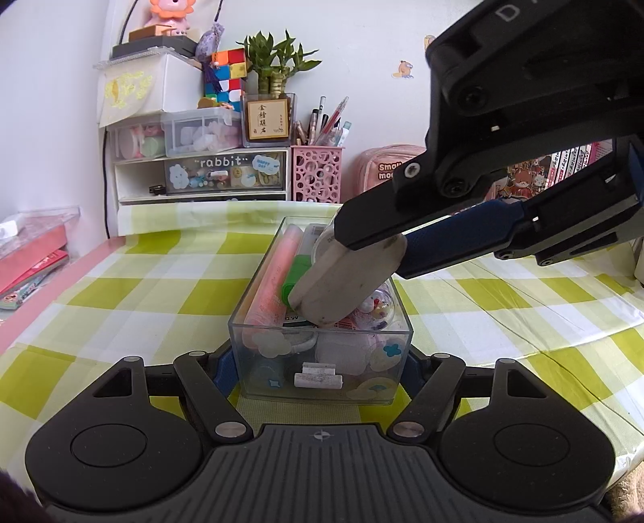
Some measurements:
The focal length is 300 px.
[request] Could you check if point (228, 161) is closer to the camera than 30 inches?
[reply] Yes.
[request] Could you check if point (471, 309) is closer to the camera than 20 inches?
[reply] Yes.
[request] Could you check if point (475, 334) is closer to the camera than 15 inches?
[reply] Yes.
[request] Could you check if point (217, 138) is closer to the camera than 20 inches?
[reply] Yes.
